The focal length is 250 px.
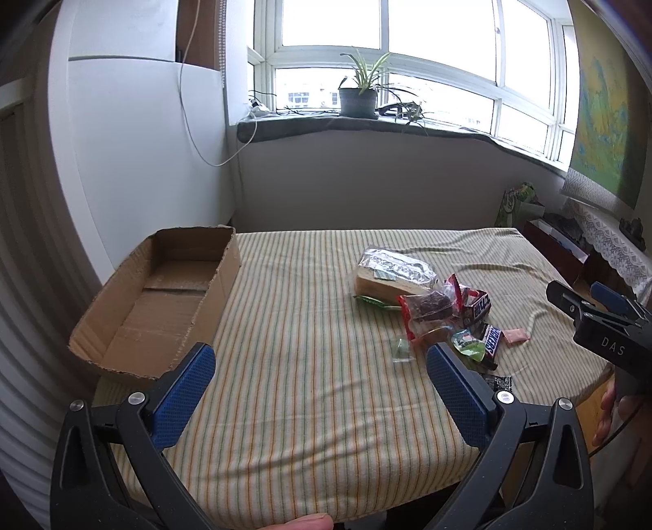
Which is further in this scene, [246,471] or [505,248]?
[505,248]

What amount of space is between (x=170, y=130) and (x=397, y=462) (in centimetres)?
62.8

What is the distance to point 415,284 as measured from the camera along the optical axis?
0.980 feet

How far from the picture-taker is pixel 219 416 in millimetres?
195

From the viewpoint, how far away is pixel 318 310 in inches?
12.35

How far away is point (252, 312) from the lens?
307 millimetres

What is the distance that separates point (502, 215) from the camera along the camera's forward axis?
86.4cm

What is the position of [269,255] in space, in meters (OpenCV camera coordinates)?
(-0.086, -0.026, 0.409)

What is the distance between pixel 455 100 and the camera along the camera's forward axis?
3.982ft

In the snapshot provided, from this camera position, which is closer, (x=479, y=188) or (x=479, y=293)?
(x=479, y=293)

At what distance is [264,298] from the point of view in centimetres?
32.8

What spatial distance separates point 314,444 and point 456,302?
220 mm

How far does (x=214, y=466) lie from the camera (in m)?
0.153

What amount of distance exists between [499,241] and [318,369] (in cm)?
47.5

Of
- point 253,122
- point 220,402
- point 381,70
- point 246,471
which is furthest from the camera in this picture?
point 381,70

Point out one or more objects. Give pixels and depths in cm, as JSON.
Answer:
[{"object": "empty cardboard box", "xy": [162, 302], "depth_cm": 30.7}, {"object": "striped table", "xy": [305, 333], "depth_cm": 28.1}]

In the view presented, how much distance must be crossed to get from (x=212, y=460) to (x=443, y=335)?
0.262 metres

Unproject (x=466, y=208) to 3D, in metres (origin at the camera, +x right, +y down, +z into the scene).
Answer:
(0.589, -0.254, 0.871)
